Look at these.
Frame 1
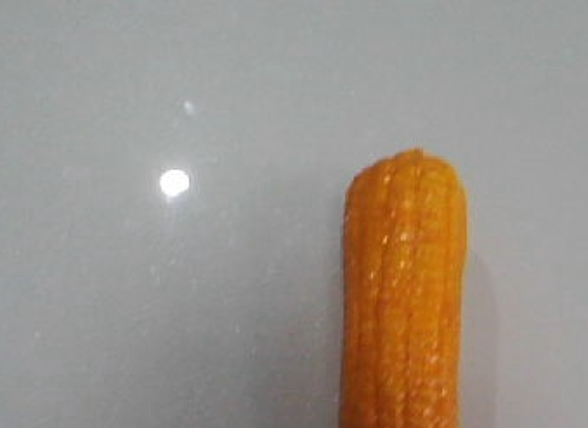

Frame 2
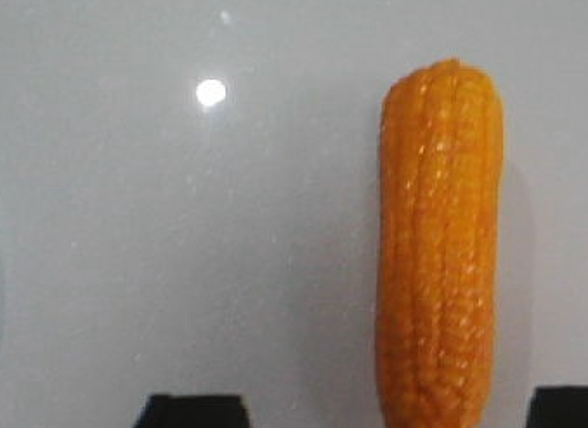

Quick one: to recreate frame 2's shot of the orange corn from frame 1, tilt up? no
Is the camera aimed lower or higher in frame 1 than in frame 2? higher
